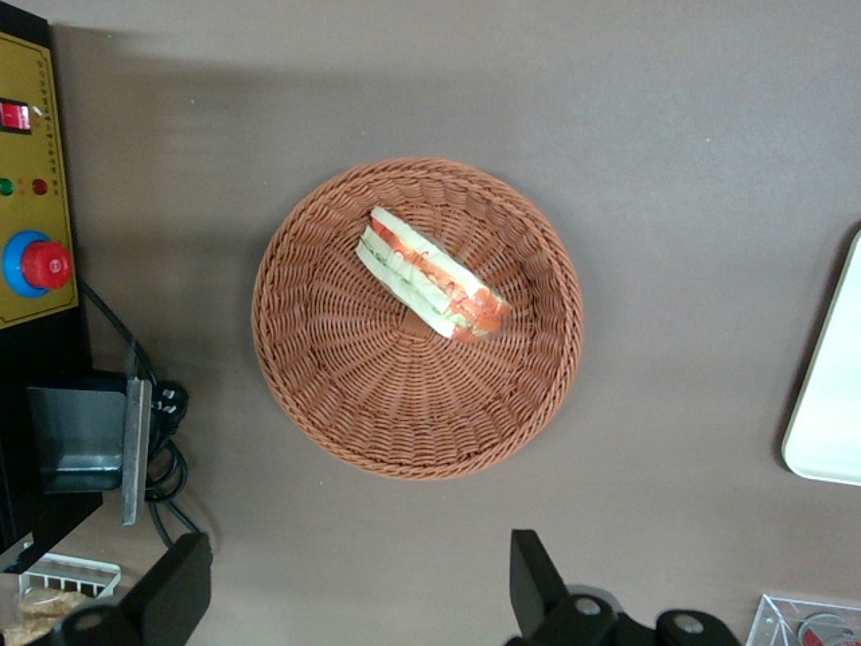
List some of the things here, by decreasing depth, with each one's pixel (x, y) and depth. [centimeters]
white plastic basket: [61, 572]; 61.2 cm
white tray: [822, 440]; 51.7 cm
brown wicker basket: [370, 384]; 51.4 cm
yellow black control box: [36, 275]; 44.8 cm
wrapped sandwich: [437, 288]; 40.3 cm

